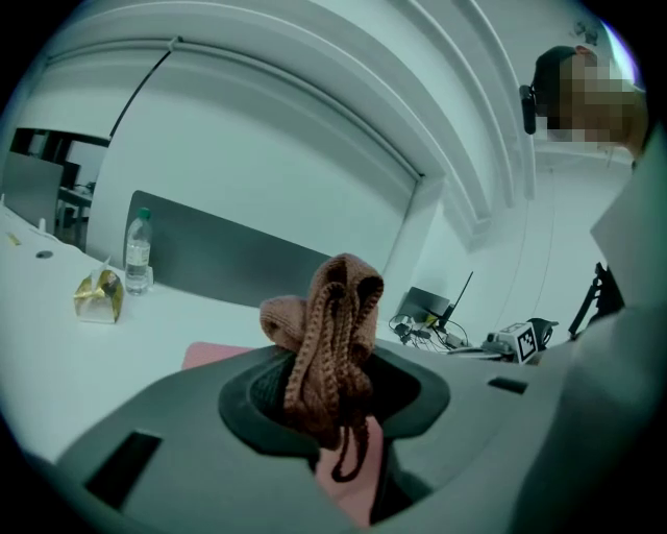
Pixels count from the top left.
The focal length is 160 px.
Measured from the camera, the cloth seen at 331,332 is 8.1 cm away.
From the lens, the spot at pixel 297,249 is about 48.5 cm away.
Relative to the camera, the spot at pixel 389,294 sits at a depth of 100.6 cm.
